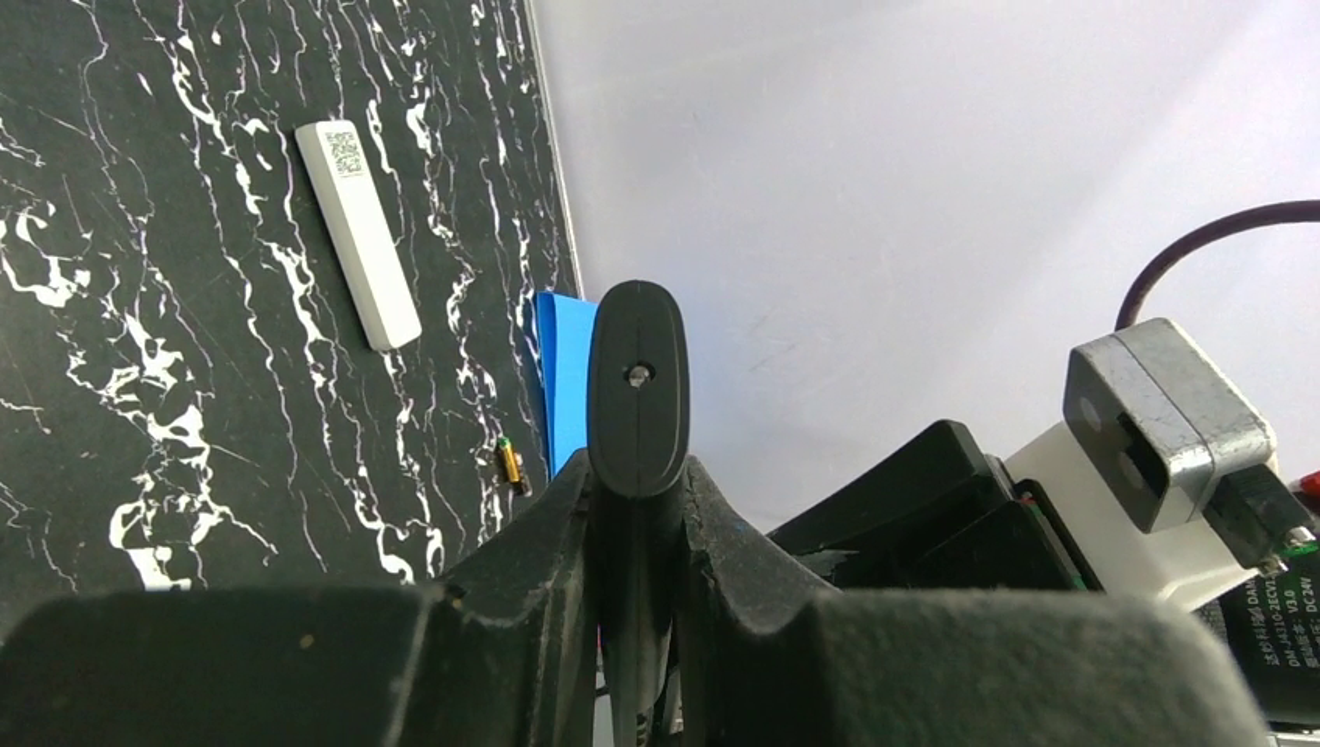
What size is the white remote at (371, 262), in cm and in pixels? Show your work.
Physical size: about 14.8 cm
Edges: (321, 121), (400, 344)
Apparent size = sqrt((400 - 321)^2 + (344 - 121)^2) = 237 px
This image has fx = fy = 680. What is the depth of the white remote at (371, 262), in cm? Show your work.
Distance from the camera = focal length * physical size / apparent size = 680 * 14.8 / 237 = 42.5 cm
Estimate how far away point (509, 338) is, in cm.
64.0
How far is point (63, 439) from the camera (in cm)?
28.6
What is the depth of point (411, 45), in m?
0.536
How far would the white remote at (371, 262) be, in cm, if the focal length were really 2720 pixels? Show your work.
Distance from the camera = focal length * physical size / apparent size = 2720 * 14.8 / 237 = 169.9 cm
